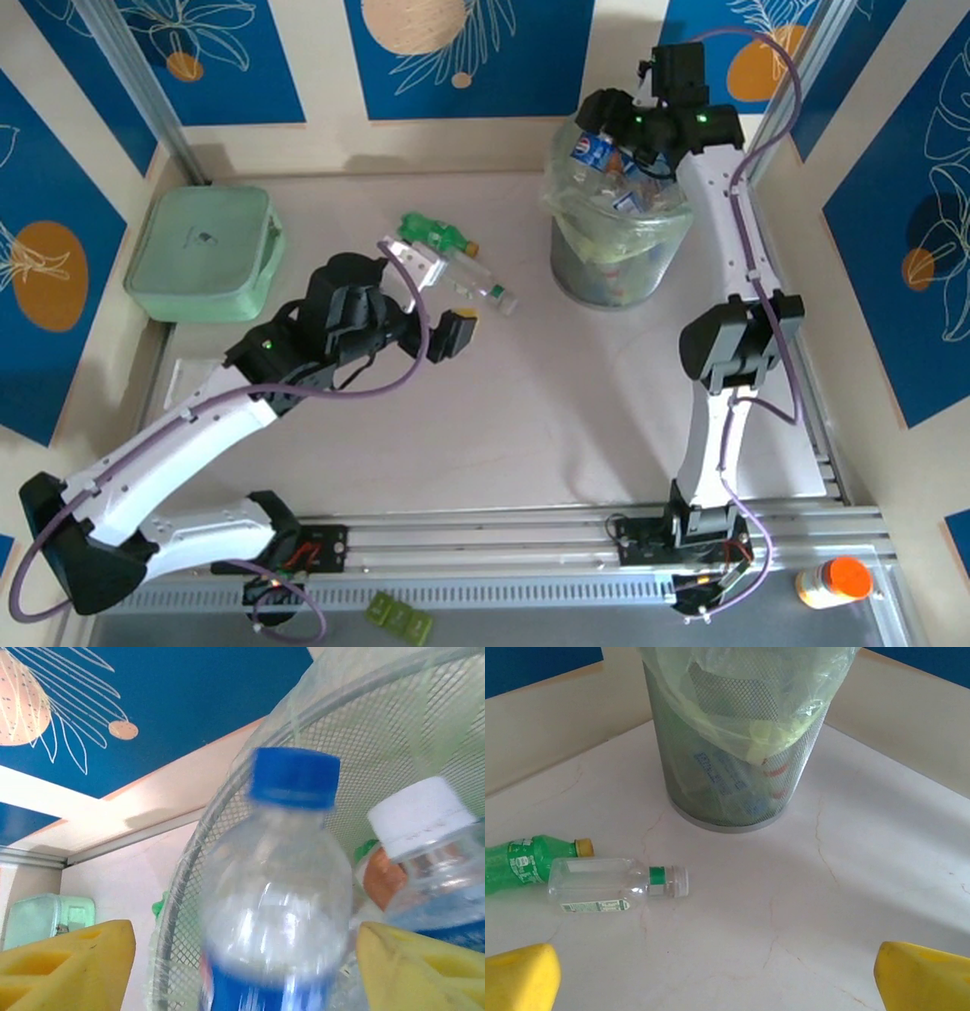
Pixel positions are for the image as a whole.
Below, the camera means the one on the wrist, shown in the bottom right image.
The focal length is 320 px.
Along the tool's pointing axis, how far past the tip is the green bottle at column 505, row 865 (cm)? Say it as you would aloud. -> twenty-six centimetres
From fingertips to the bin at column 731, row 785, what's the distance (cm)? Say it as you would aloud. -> thirty-three centimetres
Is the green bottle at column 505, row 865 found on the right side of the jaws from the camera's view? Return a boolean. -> false
